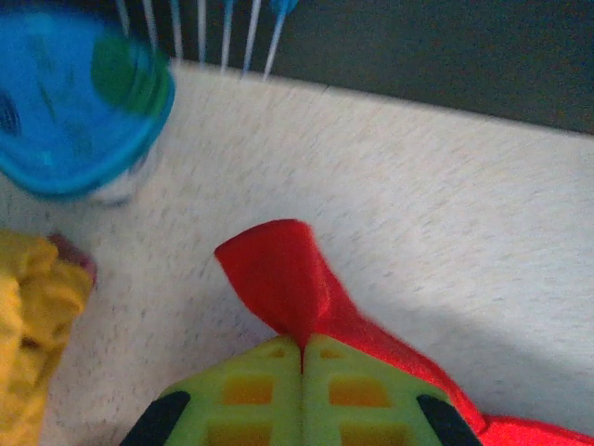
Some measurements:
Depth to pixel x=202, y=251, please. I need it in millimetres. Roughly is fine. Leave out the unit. 273
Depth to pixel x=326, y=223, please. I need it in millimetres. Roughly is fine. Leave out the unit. 301
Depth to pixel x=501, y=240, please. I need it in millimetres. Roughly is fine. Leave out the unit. 339
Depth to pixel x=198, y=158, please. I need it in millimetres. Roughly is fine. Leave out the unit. 288
